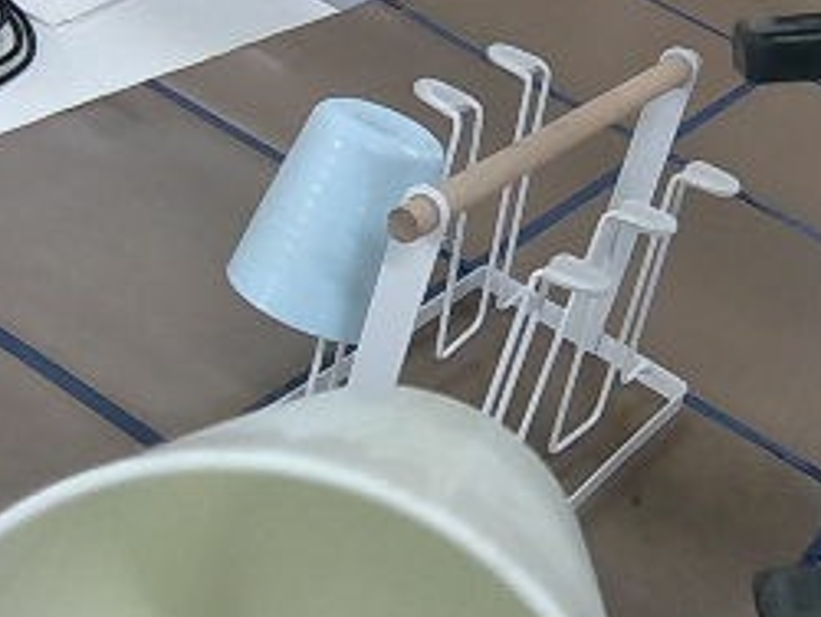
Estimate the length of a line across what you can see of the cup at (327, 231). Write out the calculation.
Actual size ≈ 9.6 cm
Edge pixels: (282, 318), (392, 109)
Apparent size = √((392 − 282)² + (318 − 109)²) = 236 px
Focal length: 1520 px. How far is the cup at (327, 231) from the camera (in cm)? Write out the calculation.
Depth = focal length × actual size ÷ apparent size = 1520 × 9.6 ÷ 236 = 61.8 cm
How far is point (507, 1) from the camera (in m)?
1.163
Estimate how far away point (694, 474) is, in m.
0.749
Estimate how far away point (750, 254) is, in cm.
94.7
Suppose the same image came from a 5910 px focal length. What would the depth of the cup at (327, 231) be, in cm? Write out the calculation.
Depth = focal length × actual size ÷ apparent size = 5910 × 9.6 ÷ 236 = 240.4 cm
